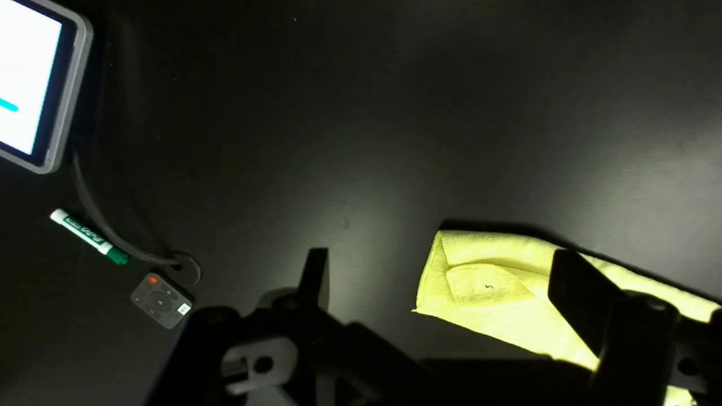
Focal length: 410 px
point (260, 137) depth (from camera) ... 0.495 meters
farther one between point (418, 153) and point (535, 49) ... Point (418, 153)
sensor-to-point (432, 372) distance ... 0.081 meters
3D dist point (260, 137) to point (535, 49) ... 0.311 meters
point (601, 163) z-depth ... 0.421 meters
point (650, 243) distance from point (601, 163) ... 0.107 meters
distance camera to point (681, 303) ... 0.457 meters
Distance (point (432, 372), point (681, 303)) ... 0.512 meters
